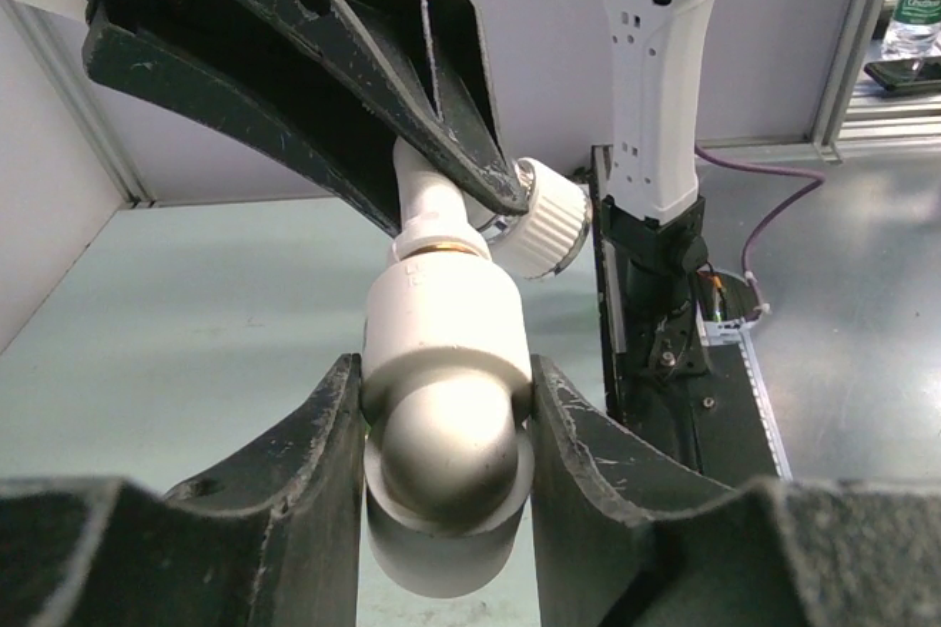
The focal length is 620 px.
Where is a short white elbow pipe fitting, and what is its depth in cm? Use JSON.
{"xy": [446, 381], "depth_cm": 11.6}
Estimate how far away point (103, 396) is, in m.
0.657
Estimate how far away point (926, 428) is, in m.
0.509
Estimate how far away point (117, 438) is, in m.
0.614
